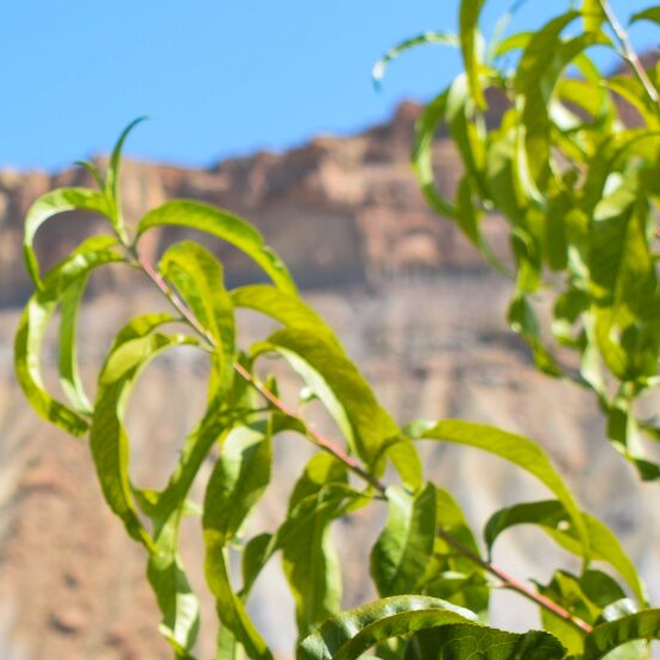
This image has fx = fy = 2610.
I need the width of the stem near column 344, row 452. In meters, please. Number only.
0.004
